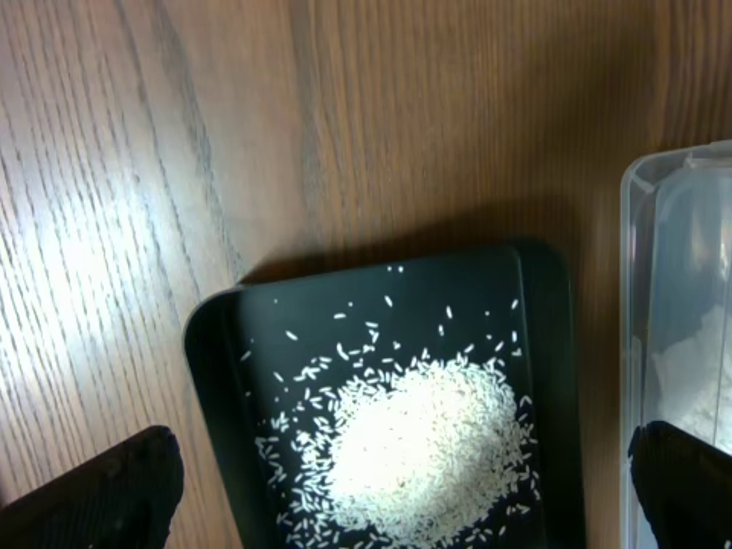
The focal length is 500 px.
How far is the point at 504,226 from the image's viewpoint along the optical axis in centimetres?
27.3

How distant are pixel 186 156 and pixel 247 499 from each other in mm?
189

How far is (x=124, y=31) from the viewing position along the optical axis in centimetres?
23.5

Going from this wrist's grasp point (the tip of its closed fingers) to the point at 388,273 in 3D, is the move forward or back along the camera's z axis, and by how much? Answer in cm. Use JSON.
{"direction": "forward", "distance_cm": 17.6}

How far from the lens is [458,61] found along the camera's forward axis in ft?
0.821

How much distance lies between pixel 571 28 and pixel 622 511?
31.0cm

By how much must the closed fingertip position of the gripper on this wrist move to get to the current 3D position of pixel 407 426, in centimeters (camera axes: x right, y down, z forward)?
(1.9, 5.6, 19.9)

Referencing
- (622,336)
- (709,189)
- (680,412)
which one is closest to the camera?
(709,189)

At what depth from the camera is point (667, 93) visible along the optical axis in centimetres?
26.3

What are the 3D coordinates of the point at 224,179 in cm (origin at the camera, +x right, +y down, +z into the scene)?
(-7.0, -4.8, 25.5)

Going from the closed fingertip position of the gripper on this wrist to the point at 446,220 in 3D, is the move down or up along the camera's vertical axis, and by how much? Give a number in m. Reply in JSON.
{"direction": "up", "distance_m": 0.063}

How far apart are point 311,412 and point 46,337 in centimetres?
14.3

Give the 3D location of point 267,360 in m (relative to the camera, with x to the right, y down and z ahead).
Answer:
(-0.053, 0.047, 0.277)

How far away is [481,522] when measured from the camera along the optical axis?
0.315 meters

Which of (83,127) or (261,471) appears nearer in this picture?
(83,127)

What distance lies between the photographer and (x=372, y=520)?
1.007ft

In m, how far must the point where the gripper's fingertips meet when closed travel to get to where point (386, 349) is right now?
0.186

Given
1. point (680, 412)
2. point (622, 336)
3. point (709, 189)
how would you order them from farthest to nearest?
point (622, 336) → point (680, 412) → point (709, 189)

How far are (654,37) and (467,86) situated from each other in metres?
0.109

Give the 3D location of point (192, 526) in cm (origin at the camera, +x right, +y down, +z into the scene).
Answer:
(-10.2, 15.0, 30.0)

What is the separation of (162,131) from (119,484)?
205 millimetres

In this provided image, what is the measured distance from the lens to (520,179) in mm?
267

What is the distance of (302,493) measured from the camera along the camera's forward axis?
298mm

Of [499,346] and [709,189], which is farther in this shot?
[499,346]

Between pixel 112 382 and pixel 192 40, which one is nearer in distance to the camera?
pixel 192 40

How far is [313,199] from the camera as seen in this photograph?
0.260 metres

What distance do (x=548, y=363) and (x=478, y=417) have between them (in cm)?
5.3
